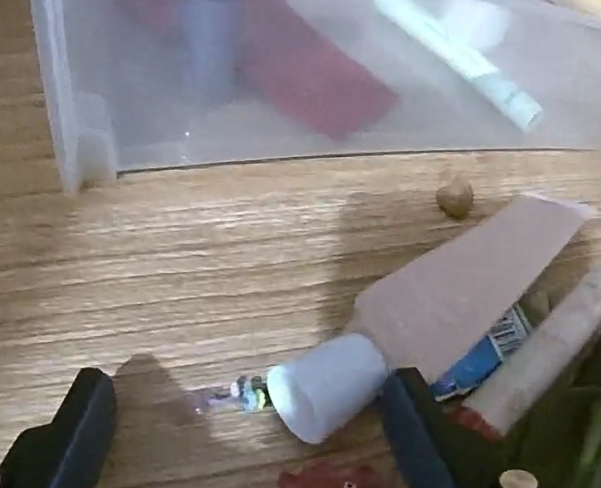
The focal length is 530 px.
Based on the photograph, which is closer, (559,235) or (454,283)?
(454,283)

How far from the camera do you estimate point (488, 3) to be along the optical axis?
14.4 cm

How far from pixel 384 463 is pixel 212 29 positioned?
0.122 meters

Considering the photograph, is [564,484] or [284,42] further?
[284,42]

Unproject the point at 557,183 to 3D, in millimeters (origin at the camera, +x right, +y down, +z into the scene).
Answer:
(117, -27, 218)

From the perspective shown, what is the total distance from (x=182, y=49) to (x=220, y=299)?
2.77 inches

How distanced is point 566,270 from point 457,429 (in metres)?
0.124

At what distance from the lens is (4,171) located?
0.158 metres

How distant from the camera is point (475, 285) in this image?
0.151 m

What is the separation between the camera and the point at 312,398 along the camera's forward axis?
0.371ft

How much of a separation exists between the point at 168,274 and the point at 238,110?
0.054m

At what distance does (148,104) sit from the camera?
0.467 ft

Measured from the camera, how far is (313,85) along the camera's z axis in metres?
0.158

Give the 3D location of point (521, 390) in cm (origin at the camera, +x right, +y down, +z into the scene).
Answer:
(6.0, 3.9, 12.8)

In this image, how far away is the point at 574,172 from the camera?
226 mm

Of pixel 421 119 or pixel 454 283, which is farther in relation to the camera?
pixel 421 119

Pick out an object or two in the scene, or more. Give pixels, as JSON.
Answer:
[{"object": "clear bin", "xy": [334, 120]}]

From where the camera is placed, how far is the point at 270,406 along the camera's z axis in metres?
0.132
